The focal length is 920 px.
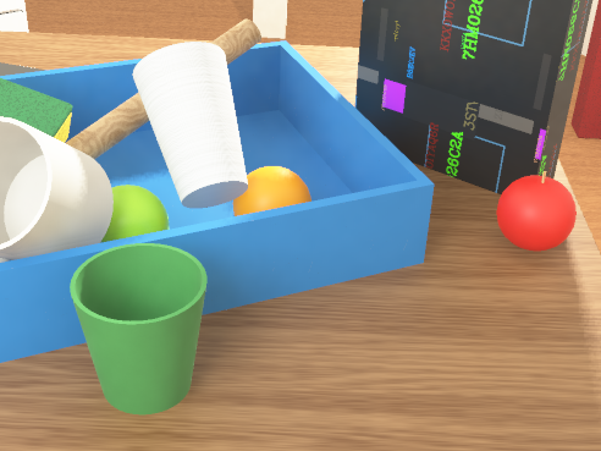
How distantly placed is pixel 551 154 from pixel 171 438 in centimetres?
44.2

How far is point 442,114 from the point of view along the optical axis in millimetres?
842

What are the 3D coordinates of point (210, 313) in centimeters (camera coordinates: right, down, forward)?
(-6.7, 6.5, 68.5)

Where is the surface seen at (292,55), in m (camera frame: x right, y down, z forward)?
(-0.008, -0.167, 0.904)

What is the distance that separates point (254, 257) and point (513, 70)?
0.29 m

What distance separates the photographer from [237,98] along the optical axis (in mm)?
937

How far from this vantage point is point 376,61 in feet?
2.82

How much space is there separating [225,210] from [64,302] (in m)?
0.20

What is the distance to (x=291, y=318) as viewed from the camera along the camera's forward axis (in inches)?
26.92

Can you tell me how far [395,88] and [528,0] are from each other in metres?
0.16

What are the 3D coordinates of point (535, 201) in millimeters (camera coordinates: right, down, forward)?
(189, -20, 733)

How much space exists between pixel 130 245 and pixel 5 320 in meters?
0.10

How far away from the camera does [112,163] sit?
2.819 ft

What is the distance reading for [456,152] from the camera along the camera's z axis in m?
0.85

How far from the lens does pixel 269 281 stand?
2.272ft

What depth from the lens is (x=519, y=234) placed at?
74.3 centimetres

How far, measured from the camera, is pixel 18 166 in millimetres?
676
